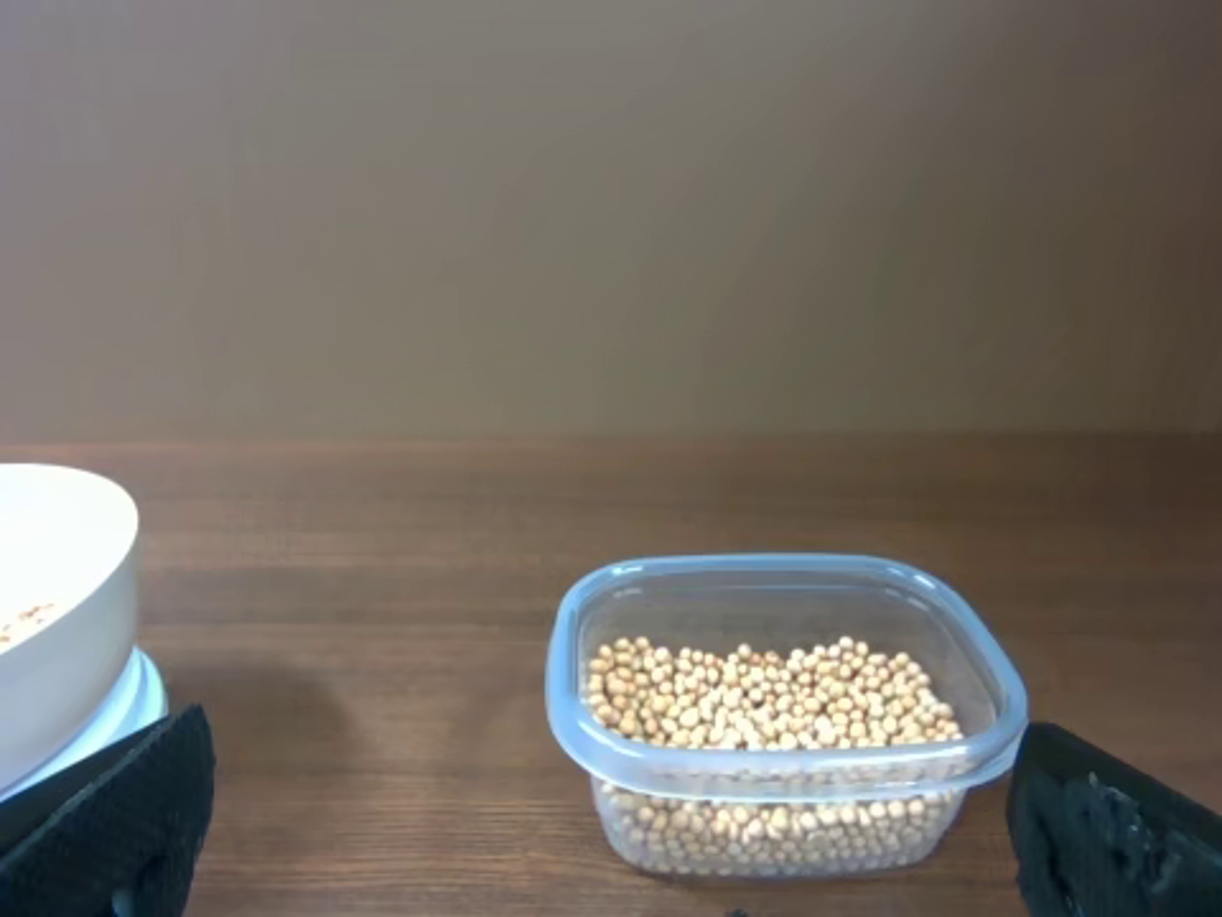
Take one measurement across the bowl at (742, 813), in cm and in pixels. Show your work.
Physical span ≈ 15.1 cm
Opposite edges: (551, 717), (1024, 717)
Span in pixels = 1024 − 551 = 473 px
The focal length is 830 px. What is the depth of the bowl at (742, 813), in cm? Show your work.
Distance from the camera = focal length × physical span / span in pixels = 830 × 15.1 / 473 = 26.5 cm
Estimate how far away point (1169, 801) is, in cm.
7.3
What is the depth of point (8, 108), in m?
0.522
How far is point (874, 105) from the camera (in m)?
0.544
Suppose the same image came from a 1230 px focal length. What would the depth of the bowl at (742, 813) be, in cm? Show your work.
Distance from the camera = focal length × physical span / span in pixels = 1230 × 15.1 / 473 = 39.3 cm
